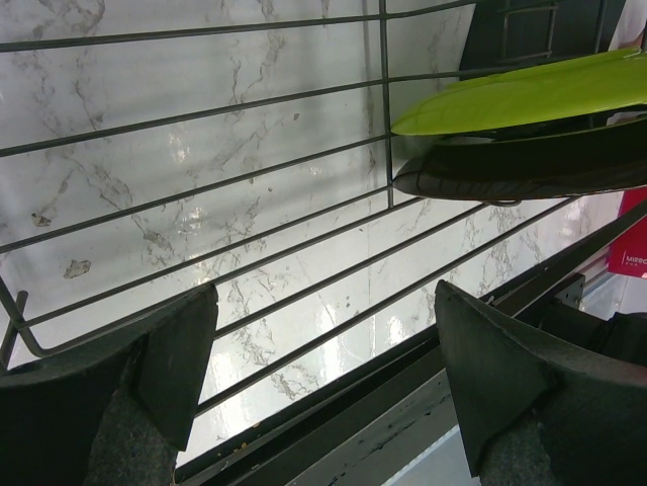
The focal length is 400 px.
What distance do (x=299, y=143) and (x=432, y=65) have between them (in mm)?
113

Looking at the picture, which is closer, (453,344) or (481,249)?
(453,344)

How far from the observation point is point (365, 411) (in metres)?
0.33

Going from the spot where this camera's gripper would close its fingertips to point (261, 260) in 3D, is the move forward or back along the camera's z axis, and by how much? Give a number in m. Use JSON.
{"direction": "forward", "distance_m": 0.078}

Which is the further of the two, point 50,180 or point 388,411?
point 388,411

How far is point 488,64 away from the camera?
28.9 centimetres

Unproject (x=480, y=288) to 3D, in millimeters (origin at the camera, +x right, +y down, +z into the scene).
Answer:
(148, 42, 387)

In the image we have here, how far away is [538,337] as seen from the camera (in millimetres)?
93

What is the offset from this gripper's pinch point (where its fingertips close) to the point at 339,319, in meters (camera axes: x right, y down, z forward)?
(0.009, 0.034, 0.132)

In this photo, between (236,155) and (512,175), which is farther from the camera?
(236,155)

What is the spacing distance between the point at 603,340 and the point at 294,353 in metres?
0.35

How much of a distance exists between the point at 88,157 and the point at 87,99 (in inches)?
0.90

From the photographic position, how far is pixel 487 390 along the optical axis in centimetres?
10.0

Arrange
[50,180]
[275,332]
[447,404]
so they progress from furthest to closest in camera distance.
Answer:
[447,404] > [275,332] > [50,180]

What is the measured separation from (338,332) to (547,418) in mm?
217

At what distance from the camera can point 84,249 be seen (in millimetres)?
172

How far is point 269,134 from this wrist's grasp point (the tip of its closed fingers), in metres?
0.10

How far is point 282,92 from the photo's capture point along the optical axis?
204mm

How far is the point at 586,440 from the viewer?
0.06m

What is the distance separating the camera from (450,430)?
42.9 centimetres

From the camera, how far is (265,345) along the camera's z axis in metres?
0.25

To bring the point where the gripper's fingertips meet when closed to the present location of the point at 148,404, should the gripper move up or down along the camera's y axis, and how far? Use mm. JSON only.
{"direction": "down", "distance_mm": 19}

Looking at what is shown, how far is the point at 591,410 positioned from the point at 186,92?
18.3 centimetres

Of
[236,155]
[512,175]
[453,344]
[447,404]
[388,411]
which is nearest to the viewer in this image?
[453,344]

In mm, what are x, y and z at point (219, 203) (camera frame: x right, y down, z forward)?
(-56, -21, 202)

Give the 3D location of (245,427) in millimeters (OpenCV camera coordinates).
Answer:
(-55, 120, 258)

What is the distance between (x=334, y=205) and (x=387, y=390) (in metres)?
0.18
